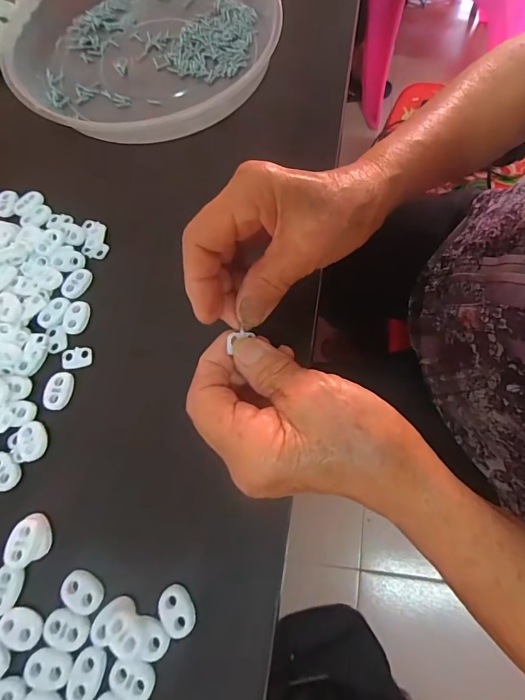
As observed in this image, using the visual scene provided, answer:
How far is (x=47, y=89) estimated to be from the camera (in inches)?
14.28

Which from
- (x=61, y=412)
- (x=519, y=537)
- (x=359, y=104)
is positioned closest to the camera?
(x=519, y=537)

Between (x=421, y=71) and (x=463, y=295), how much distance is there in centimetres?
148.3

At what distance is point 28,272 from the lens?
1.037 feet

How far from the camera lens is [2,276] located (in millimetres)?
315

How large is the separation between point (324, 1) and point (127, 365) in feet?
2.56

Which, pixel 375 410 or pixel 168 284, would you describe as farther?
pixel 168 284

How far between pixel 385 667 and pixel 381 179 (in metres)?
0.97

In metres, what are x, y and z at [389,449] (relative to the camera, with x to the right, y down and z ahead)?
(0.059, 0.041, 0.188)

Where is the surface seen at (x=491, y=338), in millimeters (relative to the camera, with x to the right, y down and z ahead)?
(170, -10, 284)

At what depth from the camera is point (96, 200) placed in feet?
1.08

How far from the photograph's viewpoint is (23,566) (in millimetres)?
270

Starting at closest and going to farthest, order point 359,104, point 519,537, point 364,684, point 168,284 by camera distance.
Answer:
point 519,537 < point 168,284 < point 364,684 < point 359,104

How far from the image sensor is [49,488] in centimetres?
28.7

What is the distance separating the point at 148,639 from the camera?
0.823ft

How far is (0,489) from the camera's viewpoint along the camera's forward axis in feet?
0.94

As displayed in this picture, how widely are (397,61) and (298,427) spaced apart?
1.64 m

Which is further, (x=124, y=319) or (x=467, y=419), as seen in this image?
(x=467, y=419)

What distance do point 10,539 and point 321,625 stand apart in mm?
790

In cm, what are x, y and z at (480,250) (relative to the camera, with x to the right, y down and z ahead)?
(18.9, -8.7, 31.9)

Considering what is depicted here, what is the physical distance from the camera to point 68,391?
0.30 metres

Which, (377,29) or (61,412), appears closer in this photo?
(61,412)

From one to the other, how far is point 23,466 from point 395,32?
1.22 meters
